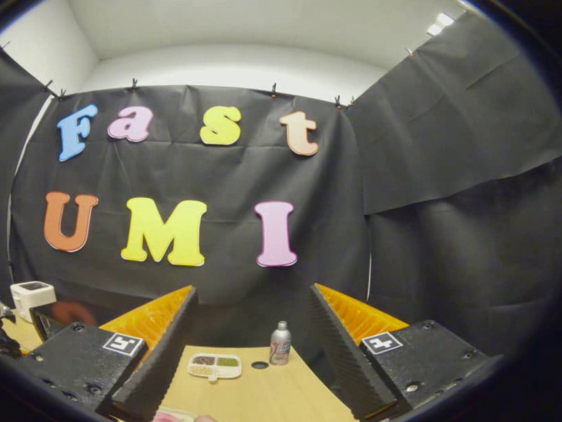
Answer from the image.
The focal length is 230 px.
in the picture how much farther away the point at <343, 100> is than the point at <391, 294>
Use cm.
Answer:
39.1 centimetres
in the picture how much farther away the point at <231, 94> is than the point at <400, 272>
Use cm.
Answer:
23.0 centimetres
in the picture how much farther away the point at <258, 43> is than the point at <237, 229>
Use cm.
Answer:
62.4 centimetres
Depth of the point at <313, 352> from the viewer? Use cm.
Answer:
80.9 centimetres
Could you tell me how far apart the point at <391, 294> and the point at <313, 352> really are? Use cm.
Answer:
46.1 centimetres
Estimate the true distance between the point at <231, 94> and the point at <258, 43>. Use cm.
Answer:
120.9 centimetres
